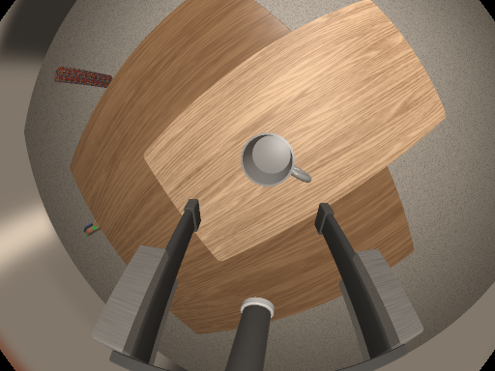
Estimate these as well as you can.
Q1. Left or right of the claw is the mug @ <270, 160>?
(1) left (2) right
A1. 2

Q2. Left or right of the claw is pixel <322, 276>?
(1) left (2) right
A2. 2

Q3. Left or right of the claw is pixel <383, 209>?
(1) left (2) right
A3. 2

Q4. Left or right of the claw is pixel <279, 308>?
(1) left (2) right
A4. 2

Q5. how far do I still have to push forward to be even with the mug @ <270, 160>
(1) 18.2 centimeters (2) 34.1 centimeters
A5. 1

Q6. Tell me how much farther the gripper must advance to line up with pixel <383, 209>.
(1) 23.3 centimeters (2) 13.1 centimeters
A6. 2

